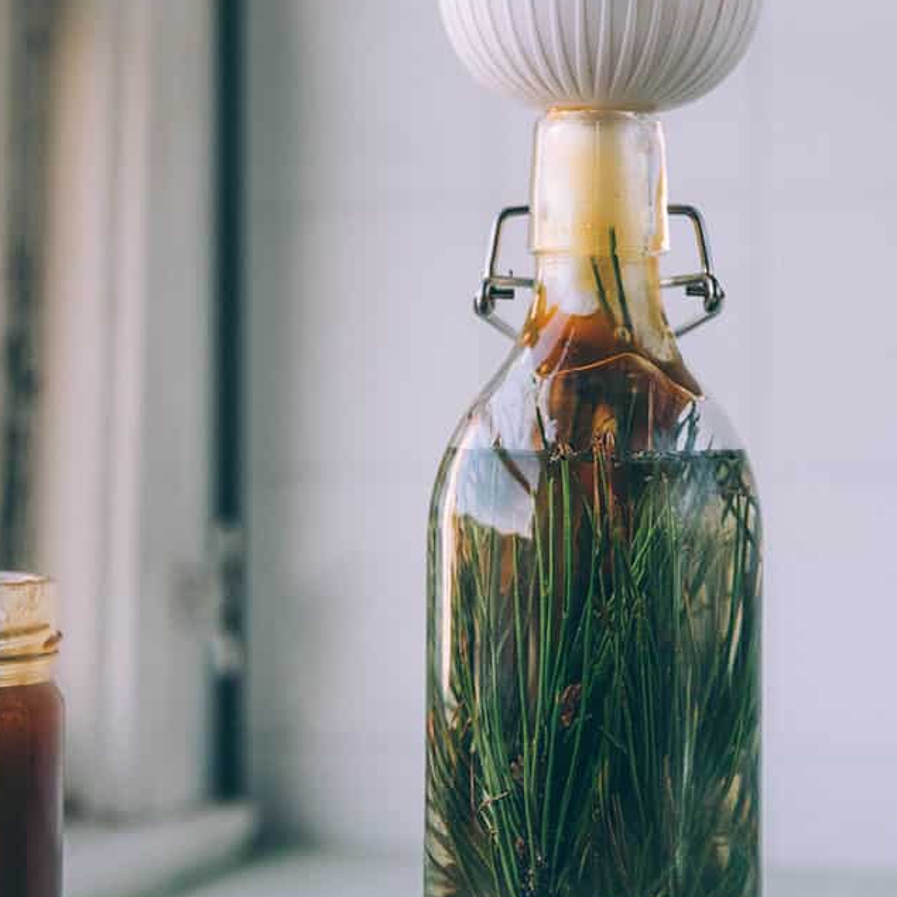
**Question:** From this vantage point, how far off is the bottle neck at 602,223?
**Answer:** About 670 millimetres

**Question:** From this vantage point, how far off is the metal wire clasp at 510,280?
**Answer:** About 692 millimetres

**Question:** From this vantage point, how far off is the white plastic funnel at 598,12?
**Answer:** About 652 millimetres

